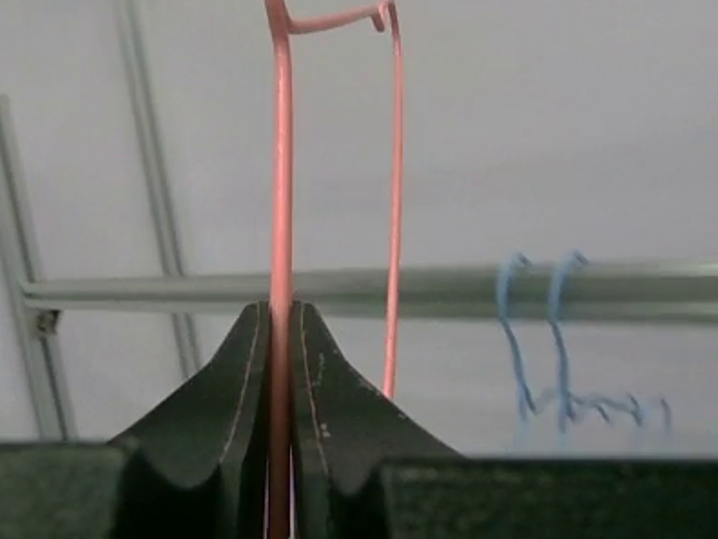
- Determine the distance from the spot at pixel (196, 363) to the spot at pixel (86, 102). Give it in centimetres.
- ~44.3 cm
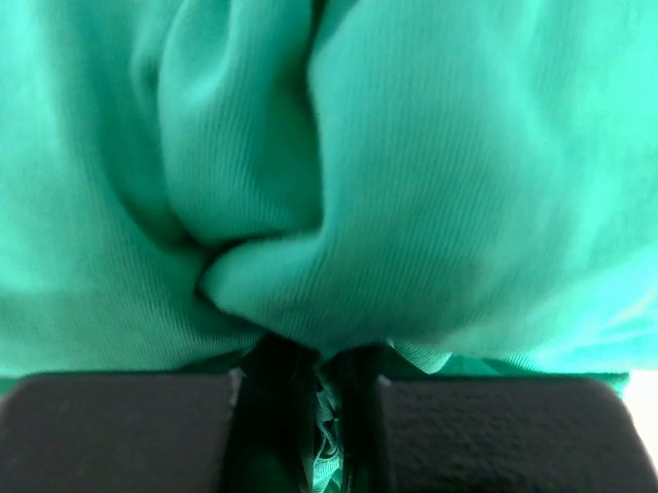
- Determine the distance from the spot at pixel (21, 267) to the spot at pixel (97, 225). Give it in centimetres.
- ~2.1 cm
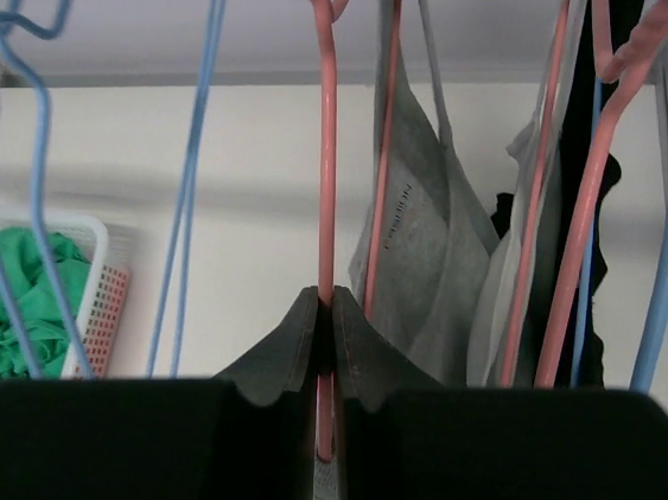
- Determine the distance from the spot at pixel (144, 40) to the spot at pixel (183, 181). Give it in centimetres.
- ~21.2 cm
